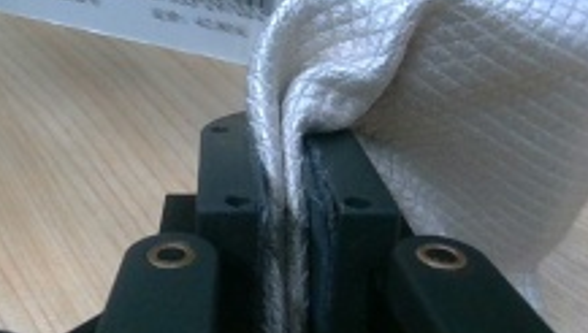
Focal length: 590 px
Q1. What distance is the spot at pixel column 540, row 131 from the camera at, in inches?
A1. around 4.0 inches

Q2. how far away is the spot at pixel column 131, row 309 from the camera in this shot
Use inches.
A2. around 2.4 inches

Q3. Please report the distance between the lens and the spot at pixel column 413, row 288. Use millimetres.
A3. around 69 millimetres

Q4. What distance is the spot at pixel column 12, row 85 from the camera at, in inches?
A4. around 9.0 inches

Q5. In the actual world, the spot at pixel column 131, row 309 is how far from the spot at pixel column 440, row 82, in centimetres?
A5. around 6.2 centimetres

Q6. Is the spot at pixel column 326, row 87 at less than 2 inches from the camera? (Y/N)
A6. N

